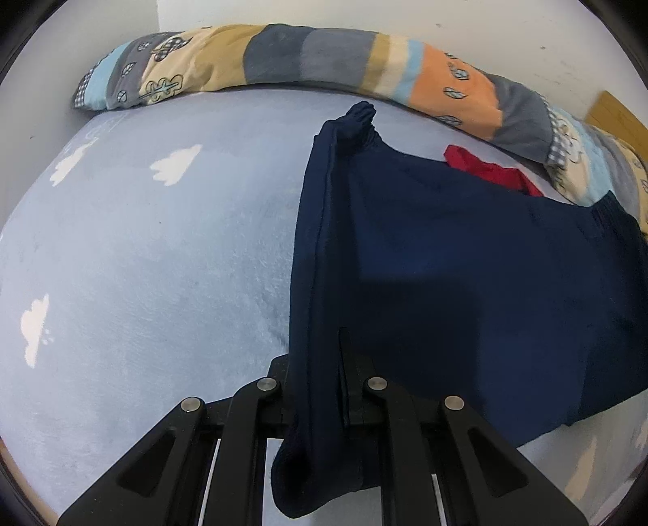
which one is more distant the spot at <504, 419> or the spot at <370, 83> -> The spot at <370, 83>
I'm trying to figure out if the spot at <250, 94> or the spot at <155, 397> is closer to the camera. Which? -> The spot at <155, 397>
In this picture, how far from the camera is the spot at <193, 283>? -> 18.6 cm
Camera-to-spot at <169, 238> range? -> 20.6 cm
Taking depth into account, what's the distance between the spot at <489, 96> and the spot at <504, 419>? -> 50.0 cm
